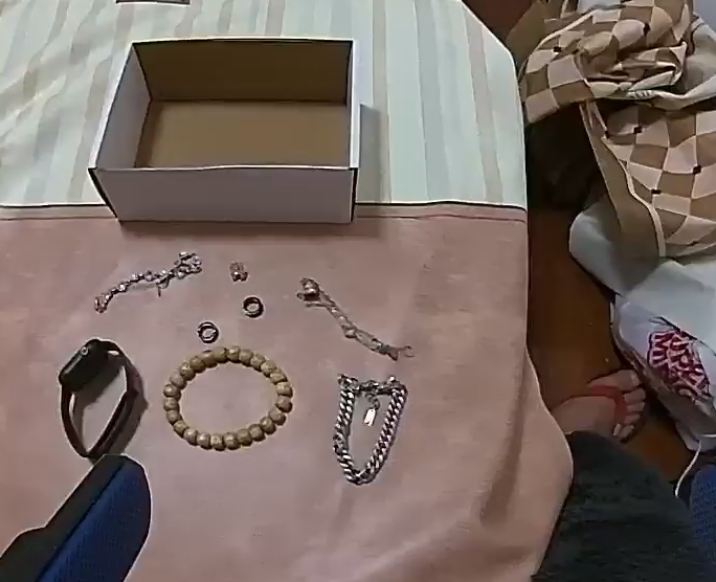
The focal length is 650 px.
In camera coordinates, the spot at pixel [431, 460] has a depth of 39.8 centimeters.
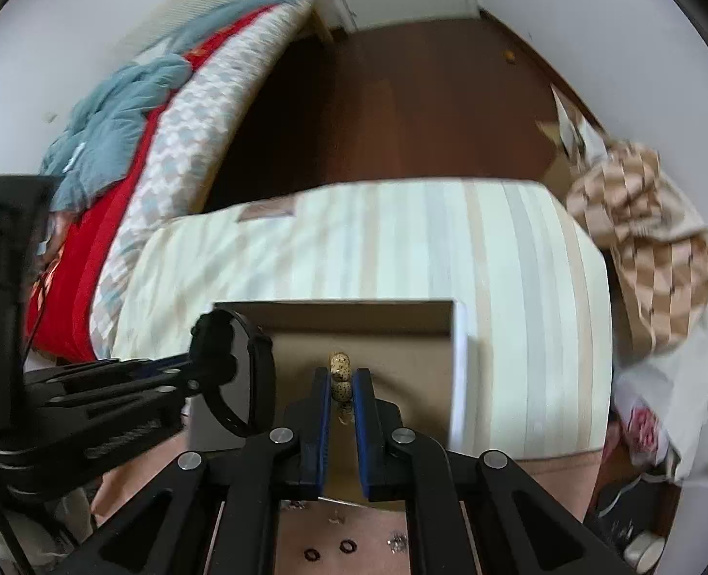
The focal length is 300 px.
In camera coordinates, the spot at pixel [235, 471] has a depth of 5.9 centimeters.
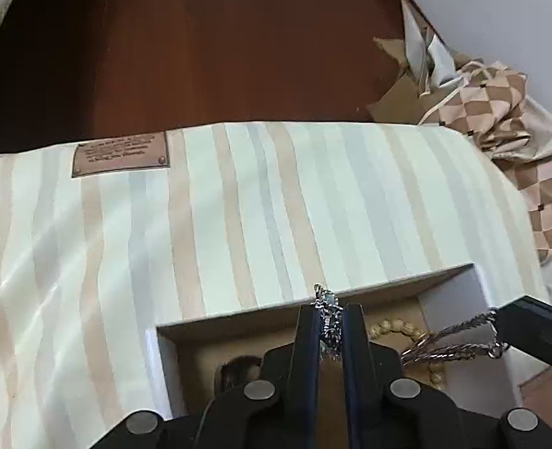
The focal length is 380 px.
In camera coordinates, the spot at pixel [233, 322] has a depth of 18.0 centimeters.
